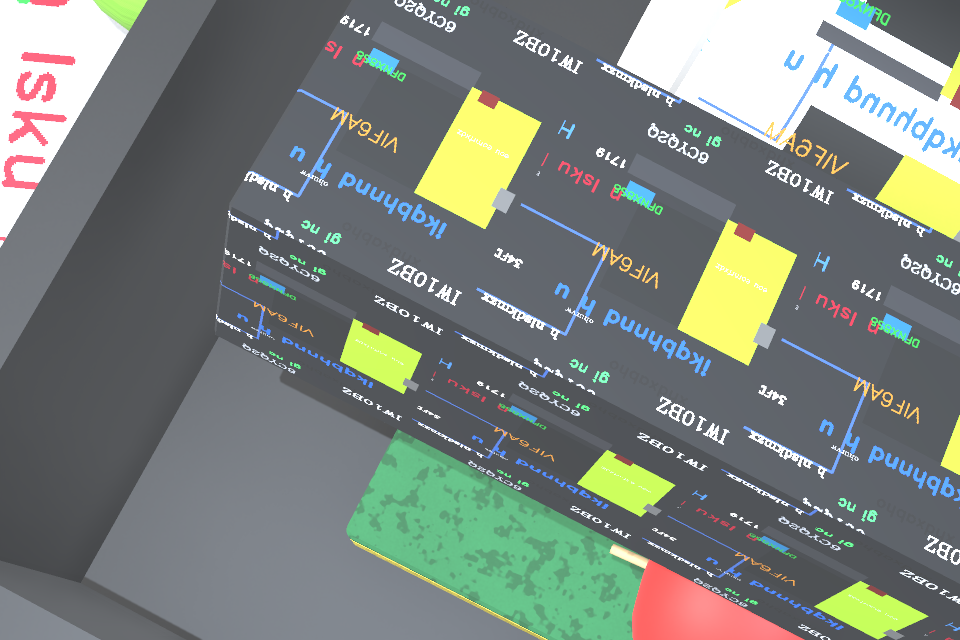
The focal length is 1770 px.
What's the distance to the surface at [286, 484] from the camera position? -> 52.3 cm
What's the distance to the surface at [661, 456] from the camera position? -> 33.3 cm
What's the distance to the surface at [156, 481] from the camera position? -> 52.3 cm
